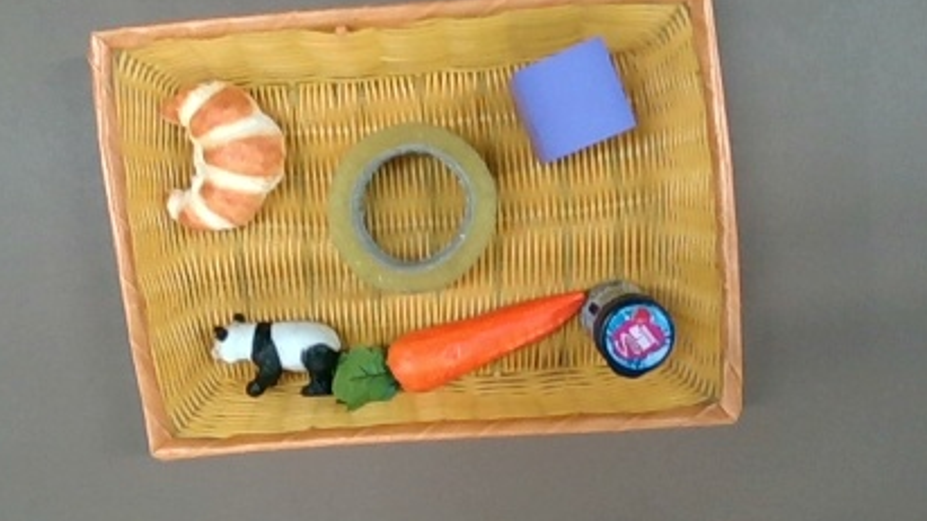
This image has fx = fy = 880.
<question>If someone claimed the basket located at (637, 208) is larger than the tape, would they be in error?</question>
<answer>no</answer>
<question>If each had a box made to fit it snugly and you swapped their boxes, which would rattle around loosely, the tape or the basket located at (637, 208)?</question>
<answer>the tape</answer>
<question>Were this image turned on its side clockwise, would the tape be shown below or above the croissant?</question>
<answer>below</answer>
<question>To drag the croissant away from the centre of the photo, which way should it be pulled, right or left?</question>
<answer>left</answer>
